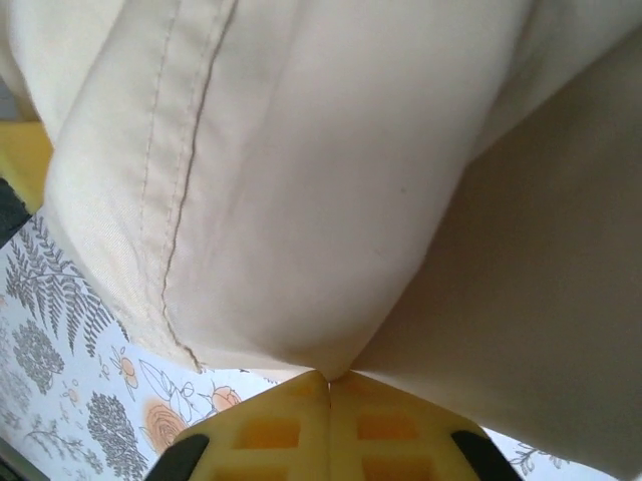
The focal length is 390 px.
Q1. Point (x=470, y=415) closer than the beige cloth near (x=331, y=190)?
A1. no

